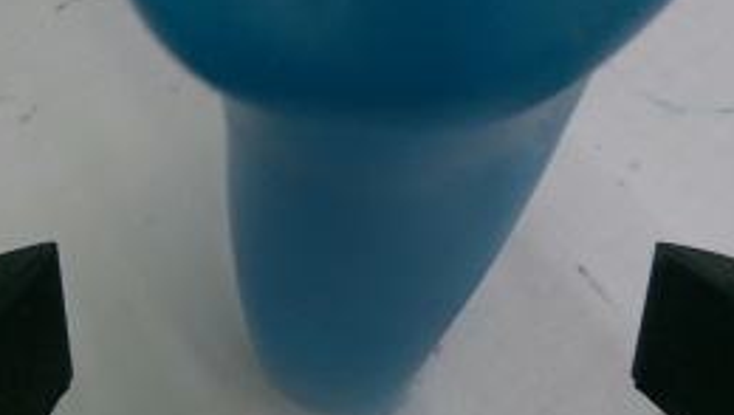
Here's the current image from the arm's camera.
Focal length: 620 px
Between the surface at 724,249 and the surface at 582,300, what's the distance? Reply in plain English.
Just about 4.7 cm.
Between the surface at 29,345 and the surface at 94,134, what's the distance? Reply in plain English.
Just about 14.3 cm.
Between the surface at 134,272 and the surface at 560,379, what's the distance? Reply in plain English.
Just about 12.8 cm.
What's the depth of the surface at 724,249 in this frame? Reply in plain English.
Roughly 19.6 cm.
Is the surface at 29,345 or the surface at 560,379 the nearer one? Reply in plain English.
It's the surface at 29,345.
